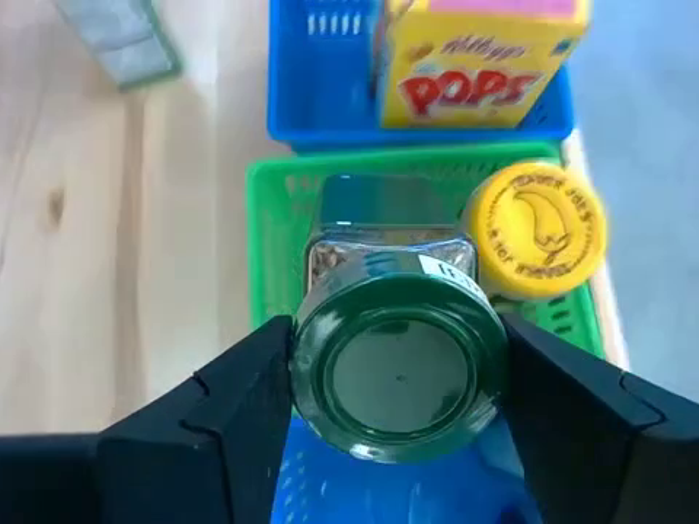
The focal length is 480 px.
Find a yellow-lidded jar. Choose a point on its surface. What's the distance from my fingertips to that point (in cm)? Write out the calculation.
Where the fingertips would meet: pixel (405, 339), depth: about 10.9 cm
Yellow-lidded jar: pixel (533, 227), depth: about 16.5 cm
Ahead = object depth - fingertip depth = 16.5 - 10.9 = 5.6 cm
Right of the fingertips: about 5.0 cm
Down from the fingertips: about -2.9 cm
Straight-line distance = sqrt(ahead^2 + right^2 + down^2) = sqrt(5.6^2 + 5.0^2 + (-2.9)^2) = 8.0 cm
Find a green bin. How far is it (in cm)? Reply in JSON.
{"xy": [277, 219], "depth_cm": 24.8}
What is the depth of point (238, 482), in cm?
6.8
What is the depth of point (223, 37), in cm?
30.7
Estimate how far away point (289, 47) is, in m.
0.26
